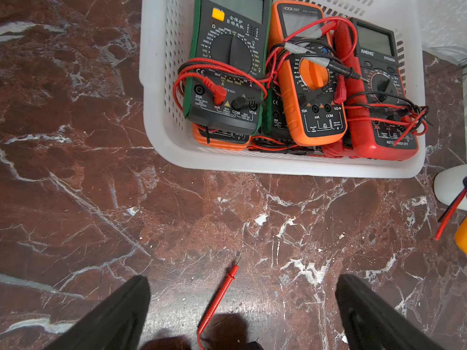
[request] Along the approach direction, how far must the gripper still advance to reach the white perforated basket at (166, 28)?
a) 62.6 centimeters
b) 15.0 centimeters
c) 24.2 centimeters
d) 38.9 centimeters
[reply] b) 15.0 centimeters
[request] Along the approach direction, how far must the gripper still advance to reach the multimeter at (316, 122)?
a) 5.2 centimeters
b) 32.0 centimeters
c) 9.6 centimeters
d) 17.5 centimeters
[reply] d) 17.5 centimeters
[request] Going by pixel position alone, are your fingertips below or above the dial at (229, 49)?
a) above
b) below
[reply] b) below
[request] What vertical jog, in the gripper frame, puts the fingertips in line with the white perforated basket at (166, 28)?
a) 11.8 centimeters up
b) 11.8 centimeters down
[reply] a) 11.8 centimeters up
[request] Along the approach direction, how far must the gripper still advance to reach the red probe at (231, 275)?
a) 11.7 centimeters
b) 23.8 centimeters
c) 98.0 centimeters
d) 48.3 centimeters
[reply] a) 11.7 centimeters
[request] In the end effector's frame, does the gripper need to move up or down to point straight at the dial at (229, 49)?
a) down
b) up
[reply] b) up
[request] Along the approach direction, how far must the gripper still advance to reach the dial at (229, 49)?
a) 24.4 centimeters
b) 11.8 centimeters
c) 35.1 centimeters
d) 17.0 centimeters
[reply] d) 17.0 centimeters
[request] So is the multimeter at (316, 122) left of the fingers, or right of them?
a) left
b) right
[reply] b) right
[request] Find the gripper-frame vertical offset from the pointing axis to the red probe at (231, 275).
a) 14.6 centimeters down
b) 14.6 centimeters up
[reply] a) 14.6 centimeters down
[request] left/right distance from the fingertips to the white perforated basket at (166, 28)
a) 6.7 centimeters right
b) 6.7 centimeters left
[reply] b) 6.7 centimeters left
